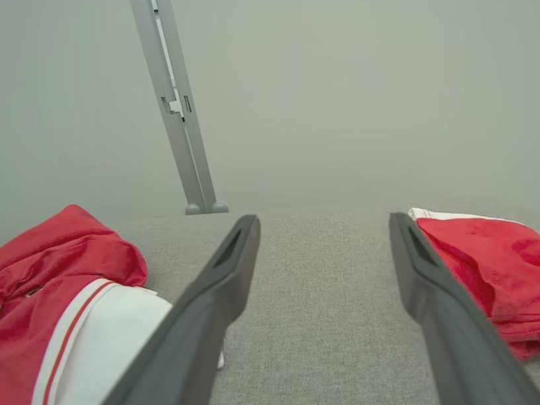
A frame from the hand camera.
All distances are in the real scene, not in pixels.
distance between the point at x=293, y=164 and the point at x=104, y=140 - 44 centimetres
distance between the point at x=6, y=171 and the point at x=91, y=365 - 83 centimetres
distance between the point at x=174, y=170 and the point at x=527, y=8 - 84 centimetres
